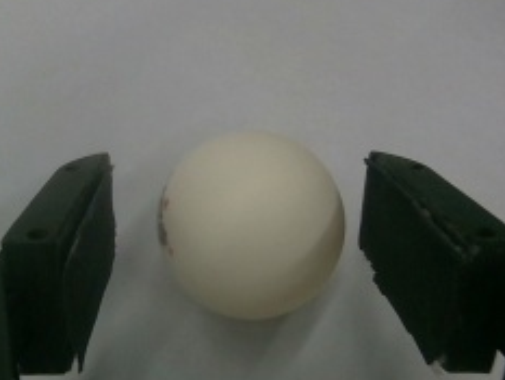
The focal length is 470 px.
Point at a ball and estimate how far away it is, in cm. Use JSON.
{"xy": [250, 222], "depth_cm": 8.7}
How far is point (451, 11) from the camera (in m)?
0.182
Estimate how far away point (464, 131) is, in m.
0.150
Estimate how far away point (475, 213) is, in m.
0.072
